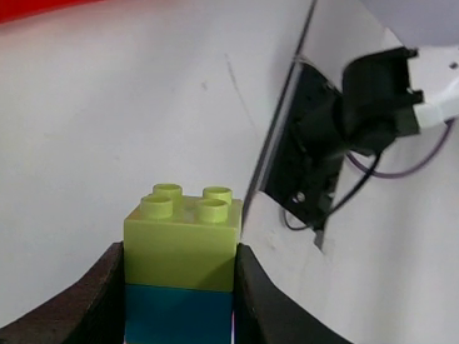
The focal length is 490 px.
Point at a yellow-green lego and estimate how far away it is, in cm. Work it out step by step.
Location: (180, 239)
Edges: (125, 231), (238, 240)
Size in the image = √((238 - 125)² + (240 - 231)²) = 113 px
Physical size ≈ 3.0 cm
Depth = focal length · physical size / size in the image = 490 · 3.0 / 113 = 13.0 cm
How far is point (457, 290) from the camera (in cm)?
70.1
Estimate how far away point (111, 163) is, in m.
0.42
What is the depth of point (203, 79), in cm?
50.7
